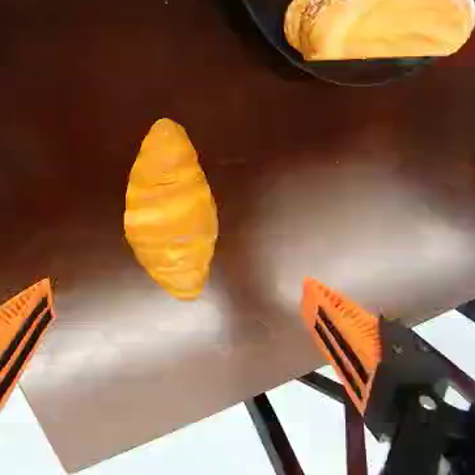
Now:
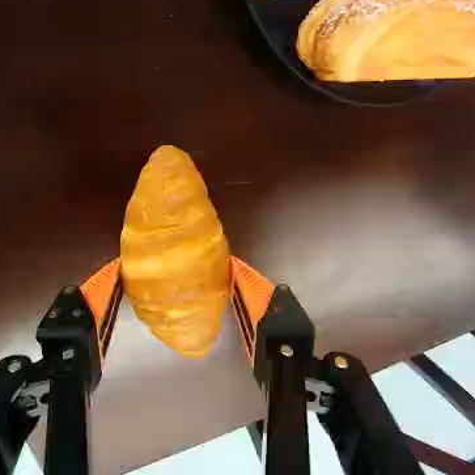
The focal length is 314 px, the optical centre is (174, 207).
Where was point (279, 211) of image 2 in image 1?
[272, 189]
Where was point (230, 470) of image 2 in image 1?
[233, 463]
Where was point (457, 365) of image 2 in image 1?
[453, 354]
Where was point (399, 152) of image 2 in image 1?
[385, 131]
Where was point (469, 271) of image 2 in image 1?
[453, 248]
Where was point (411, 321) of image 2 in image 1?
[402, 296]
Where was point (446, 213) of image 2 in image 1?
[432, 191]
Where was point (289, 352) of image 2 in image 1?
moved
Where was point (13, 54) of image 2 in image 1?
[18, 40]
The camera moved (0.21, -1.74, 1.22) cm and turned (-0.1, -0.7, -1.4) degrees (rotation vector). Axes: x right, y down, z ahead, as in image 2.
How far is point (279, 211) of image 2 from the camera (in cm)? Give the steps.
Same point in image 1: (272, 189)
Lens distortion: small
Without the rotation = (272, 189) rotated by (0.1, 0.7, 1.4) degrees = (277, 191)
Parallax in y = 191 - 211 = -20 px
Pixels from centre = 191 - 207 = -16 px
Depth = (focal length * move down - pixels from centre * move ahead) / parallax = (314 * (-1.74) - (-16) * 1.22) / (-20) = (-546.36 - (-19.52)) / (-20) = -526.84 / (-20) = 26.3 cm
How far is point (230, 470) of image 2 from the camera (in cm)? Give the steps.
Same point in image 1: (233, 463)
Lens distortion: small
Without the rotation = (233, 463) rotated by (0.1, 0.7, 1.4) degrees = (231, 464)
Parallax in y = 464 - 470 = -6 px, too small to triangulate
Depth by eye ≈ 145.5 cm
